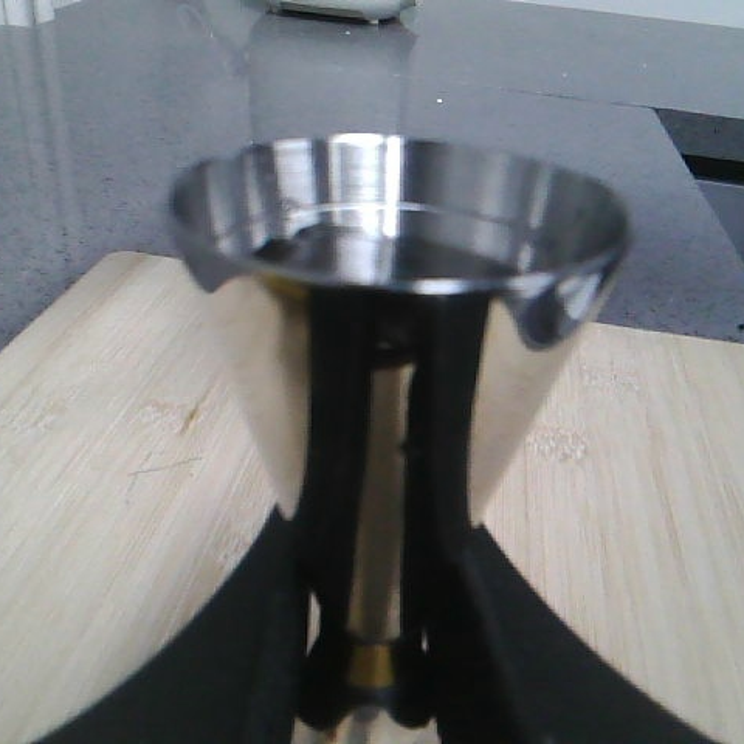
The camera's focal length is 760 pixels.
Fingertips: closer than 2in to the wooden board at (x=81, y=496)?
No.
